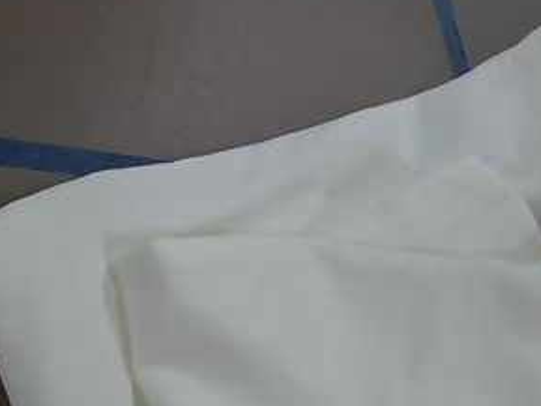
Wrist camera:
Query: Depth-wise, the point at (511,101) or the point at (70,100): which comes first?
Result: point at (70,100)
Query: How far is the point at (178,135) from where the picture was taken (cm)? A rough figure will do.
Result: 30
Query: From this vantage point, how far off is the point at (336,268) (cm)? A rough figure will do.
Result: 28
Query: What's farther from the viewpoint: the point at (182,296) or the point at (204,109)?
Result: point at (204,109)
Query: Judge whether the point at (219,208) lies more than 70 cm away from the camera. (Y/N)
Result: N.
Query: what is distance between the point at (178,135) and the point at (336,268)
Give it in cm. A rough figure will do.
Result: 7
